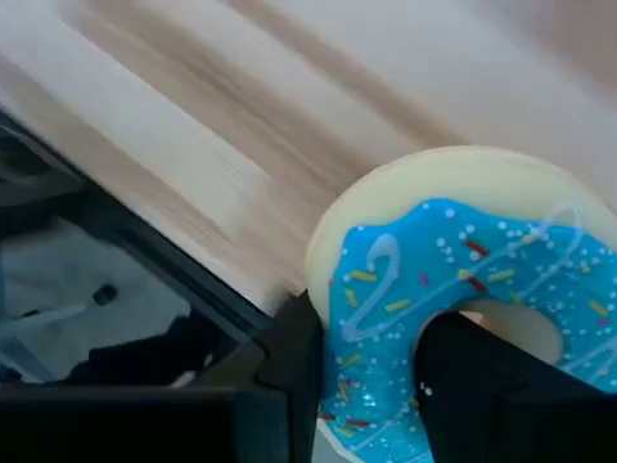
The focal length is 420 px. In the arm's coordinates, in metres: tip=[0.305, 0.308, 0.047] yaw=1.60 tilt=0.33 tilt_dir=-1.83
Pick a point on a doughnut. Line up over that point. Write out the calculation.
Doughnut: pixel (478, 309)
Going straight down, the gripper lands at: (366, 305)
Offset right in the picture ≈ 0.026 m
Offset up in the picture ≈ 0.009 m
Picture right, in the arm's axes = (cos(yaw), sin(yaw)) = (cos(1.60), sin(1.60)) = (-0.029, 1.000)
Picture up, in the arm's axes = (-sin(yaw), cos(yaw)) = (-1.000, -0.029)
Move = offset right · picture right + offset up · picture up = 0.026 · (-0.029, 1.000) + 0.009 · (-1.000, -0.029) = (-0.010, 0.026) m
New position = tip + move = (0.305, 0.308) + (-0.010, 0.026) = (0.295, 0.334) m
Distance to move = √((-0.010)² + 0.026²) = 0.028 m
Lined up already (within 0.02 m)? 0.028 ≥ 0.02, so no
